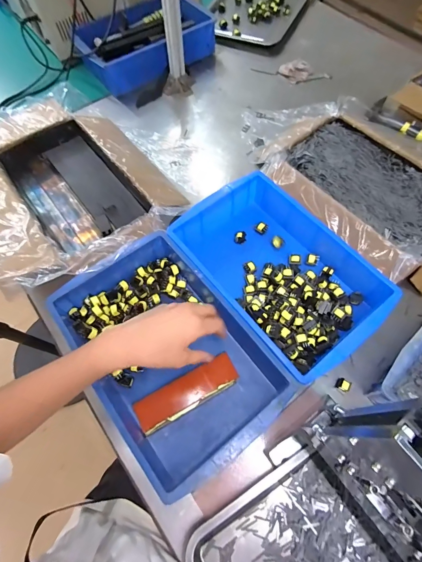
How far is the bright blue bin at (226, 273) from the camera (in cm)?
58.5
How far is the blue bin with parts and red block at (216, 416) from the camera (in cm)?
52.4
